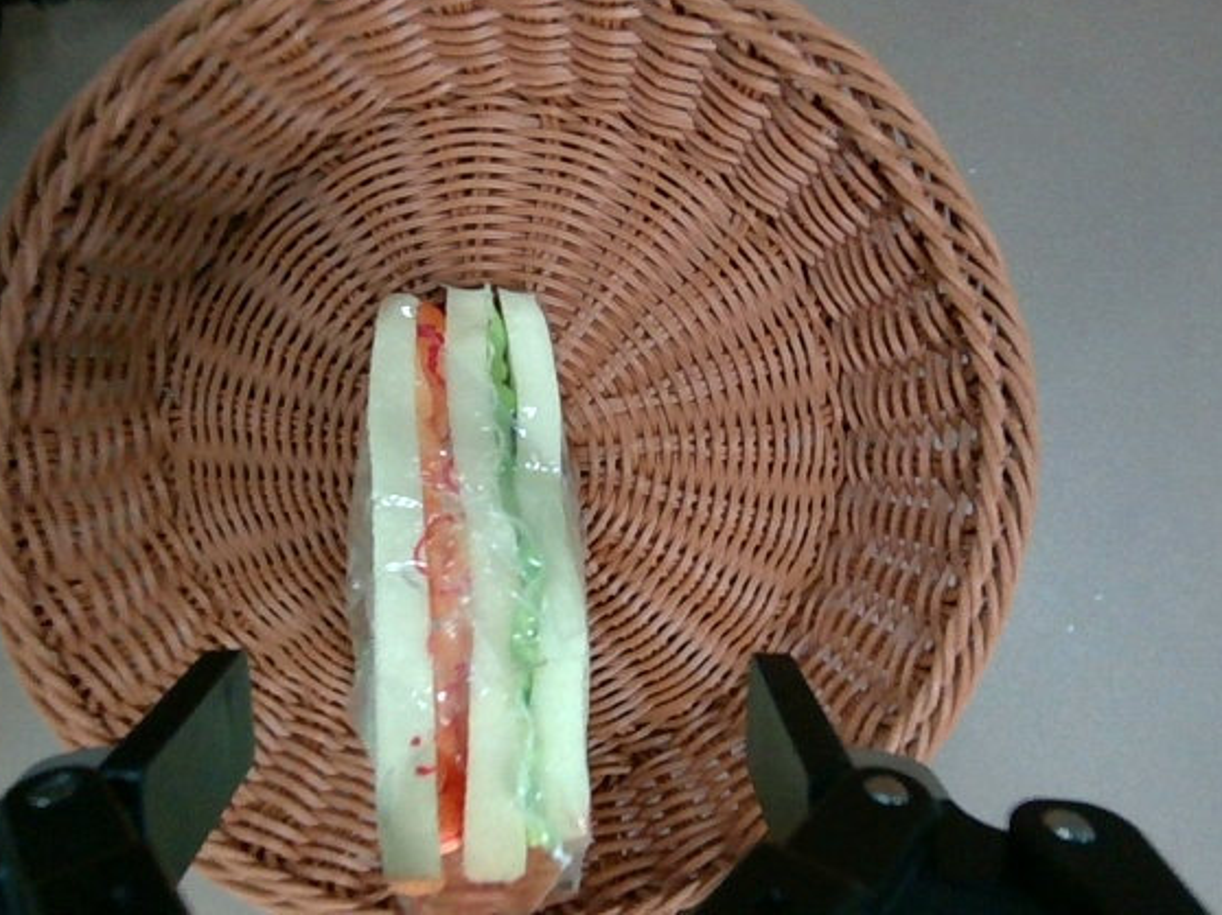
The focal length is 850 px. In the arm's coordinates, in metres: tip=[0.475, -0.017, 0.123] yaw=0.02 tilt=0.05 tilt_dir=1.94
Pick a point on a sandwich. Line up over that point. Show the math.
Sandwich: pixel (465, 611)
Where the gripper would land: (516, 621)
Error right in the image: about -0.012 m
Error up in the image: about 0.002 m
Image right, in the arm's axes = (cos(yaw), sin(yaw)) = (cos(0.02), sin(0.02)) = (1.000, 0.020)
Image up, in the arm's axes = (-sin(yaw), cos(yaw)) = (-0.020, 1.000)
Move = error right * image right + error up * image up = -0.012 * (1.000, 0.020) + 0.002 * (-0.020, 1.000) = (-0.012, 0.002) m
Goal = tip + move = (0.475, -0.017) + (-0.012, 0.002) = (0.463, -0.015) m
Length of the move = sqrt((-0.012)^2 + 0.002^2) = 0.012 m
Lined up to begin with (within 0.02 m)? 0.012 < 0.02, so yes
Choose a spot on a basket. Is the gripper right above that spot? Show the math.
Basket: pixel (782, 303)
Where the gripper would land: (516, 621)
Error right in the image: about 0.077 m
Error up in the image: about 0.069 m
Image right, in the arm's axes = (cos(yaw), sin(yaw)) = (cos(0.02), sin(0.02)) = (1.000, 0.020)
Image up, in the arm's axes = (-sin(yaw), cos(yaw)) = (-0.020, 1.000)
Move = error right * image right + error up * image up = 0.077 * (1.000, 0.020) + 0.069 * (-0.020, 1.000) = (0.076, 0.071) m
Goal = tip + move = (0.475, -0.017) + (0.076, 0.071) = (0.551, 0.054) m
Length of the move = sqrt(0.076^2 + 0.071^2) = 0.104 m
Lined up (within 0.02 m)? 0.104 >= 0.02, so no
